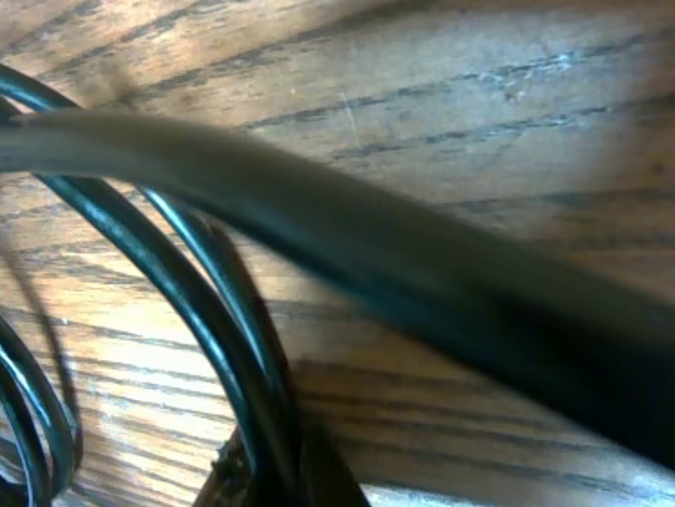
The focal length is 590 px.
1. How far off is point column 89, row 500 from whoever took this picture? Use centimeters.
14.0 cm
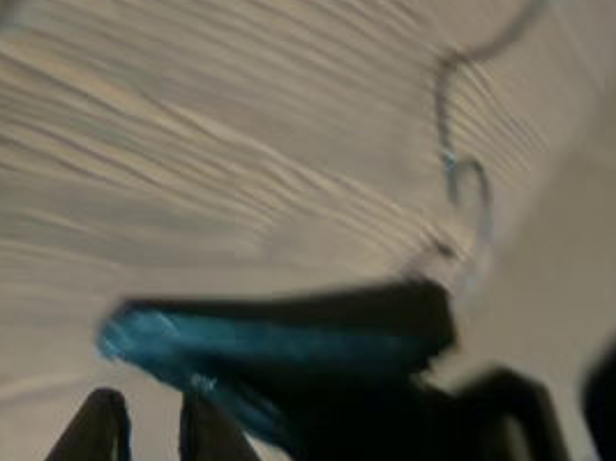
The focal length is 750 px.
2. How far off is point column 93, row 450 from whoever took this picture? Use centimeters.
7.4 cm
